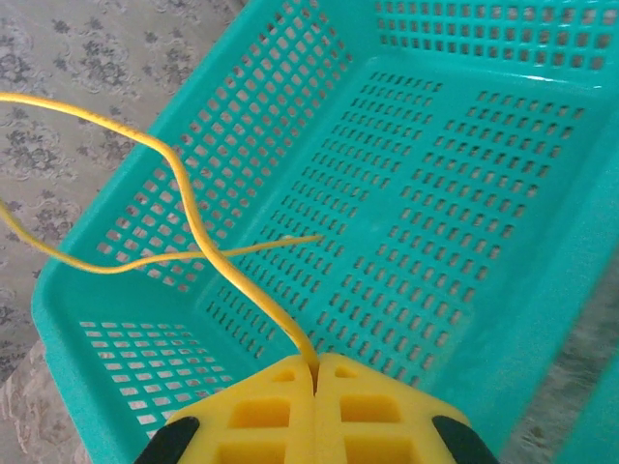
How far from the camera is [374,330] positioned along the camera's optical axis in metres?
0.24

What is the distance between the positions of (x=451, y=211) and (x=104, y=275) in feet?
0.79

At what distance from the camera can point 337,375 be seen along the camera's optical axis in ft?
0.26

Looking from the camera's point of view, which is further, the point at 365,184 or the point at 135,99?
the point at 135,99

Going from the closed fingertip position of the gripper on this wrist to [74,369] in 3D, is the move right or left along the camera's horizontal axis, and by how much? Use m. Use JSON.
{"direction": "left", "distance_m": 0.122}

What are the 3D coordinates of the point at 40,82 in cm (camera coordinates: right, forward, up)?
(-26.3, 36.3, 14.6)

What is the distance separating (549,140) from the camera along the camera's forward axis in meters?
0.23

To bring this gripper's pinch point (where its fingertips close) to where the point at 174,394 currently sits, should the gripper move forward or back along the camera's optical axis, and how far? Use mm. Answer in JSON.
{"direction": "forward", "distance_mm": 114}

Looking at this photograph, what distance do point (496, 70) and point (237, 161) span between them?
8.22 inches

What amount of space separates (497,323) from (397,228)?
0.09 meters

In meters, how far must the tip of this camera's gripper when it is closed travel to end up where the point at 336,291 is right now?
0.17

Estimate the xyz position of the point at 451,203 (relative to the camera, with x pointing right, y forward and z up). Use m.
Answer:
(0.092, 0.247, 0.019)

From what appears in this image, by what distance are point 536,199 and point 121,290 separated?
11.01 inches

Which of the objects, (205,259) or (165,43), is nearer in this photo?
(205,259)

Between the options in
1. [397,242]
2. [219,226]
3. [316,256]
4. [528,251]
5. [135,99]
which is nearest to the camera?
[528,251]

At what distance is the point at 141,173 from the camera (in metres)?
0.26

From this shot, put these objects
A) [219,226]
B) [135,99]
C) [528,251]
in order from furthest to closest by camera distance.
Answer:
[135,99] → [219,226] → [528,251]

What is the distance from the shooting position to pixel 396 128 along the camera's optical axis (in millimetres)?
296

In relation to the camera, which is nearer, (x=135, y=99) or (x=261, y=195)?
(x=261, y=195)

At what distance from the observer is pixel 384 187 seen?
11.02 inches

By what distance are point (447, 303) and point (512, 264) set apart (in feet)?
0.14

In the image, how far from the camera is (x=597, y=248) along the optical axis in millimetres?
112

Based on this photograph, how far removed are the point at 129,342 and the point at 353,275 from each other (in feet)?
0.49

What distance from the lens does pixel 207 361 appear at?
25.6 centimetres

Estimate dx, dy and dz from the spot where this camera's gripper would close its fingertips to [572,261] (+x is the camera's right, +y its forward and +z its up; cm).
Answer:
(7.8, 2.0, 2.7)

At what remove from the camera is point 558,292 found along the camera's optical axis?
0.366 ft

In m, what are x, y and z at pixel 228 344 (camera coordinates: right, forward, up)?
(-0.061, 0.279, -0.083)
